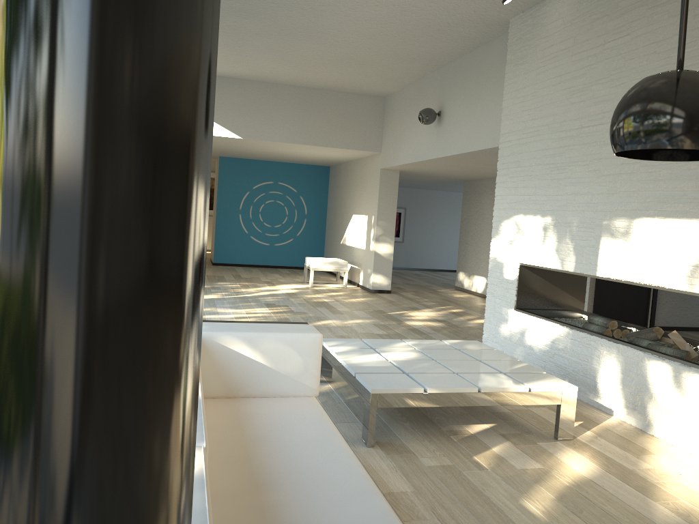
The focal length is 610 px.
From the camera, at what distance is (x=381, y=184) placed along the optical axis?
944 centimetres

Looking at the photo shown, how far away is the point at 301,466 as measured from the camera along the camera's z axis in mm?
1915

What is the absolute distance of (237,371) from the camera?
255 cm

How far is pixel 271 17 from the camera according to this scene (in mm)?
5890

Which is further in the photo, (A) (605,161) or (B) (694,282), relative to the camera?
(A) (605,161)

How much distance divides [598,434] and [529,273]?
184 cm

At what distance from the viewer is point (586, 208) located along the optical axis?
4.30 metres

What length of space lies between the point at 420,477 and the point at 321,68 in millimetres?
6118

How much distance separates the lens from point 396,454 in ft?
9.96

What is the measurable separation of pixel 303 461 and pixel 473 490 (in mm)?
1076

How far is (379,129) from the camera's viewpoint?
30.7ft

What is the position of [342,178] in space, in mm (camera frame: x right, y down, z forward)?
(-138, -1461, 11666)

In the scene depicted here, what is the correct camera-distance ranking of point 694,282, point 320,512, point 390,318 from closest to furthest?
point 320,512
point 694,282
point 390,318

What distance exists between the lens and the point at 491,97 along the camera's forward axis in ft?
19.9

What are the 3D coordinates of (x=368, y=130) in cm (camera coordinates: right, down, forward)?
(29, -190, 932)

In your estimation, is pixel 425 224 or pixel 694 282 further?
pixel 425 224

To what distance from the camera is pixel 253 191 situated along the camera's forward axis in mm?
12328

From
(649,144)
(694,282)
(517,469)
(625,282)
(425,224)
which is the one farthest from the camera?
(425,224)

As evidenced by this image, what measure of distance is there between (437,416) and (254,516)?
2.25m

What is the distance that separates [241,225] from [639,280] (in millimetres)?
9475

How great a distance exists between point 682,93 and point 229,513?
1.49 m

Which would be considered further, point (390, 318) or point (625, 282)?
point (390, 318)

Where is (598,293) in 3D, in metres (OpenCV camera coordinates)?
(3.06, 0.49, 7.43)
